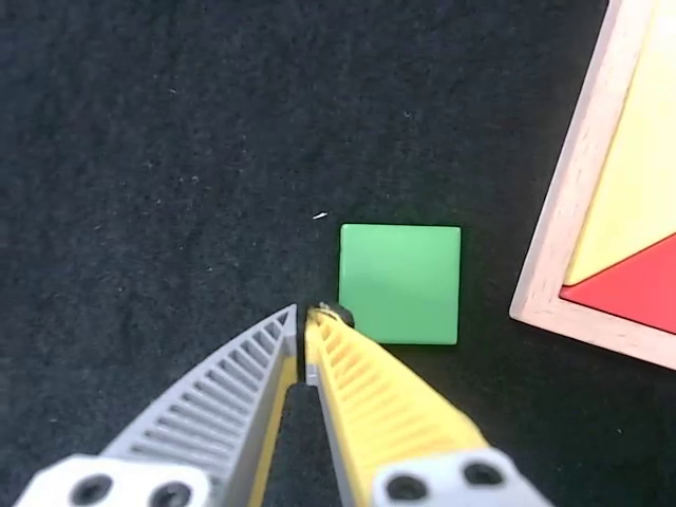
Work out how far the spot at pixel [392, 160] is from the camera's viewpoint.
Approx. 15.1 cm
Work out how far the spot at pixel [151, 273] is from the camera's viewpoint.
Approx. 15.1 cm
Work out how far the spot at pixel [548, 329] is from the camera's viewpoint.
Approx. 14.6 cm
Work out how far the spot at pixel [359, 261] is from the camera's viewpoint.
Approx. 14.1 cm
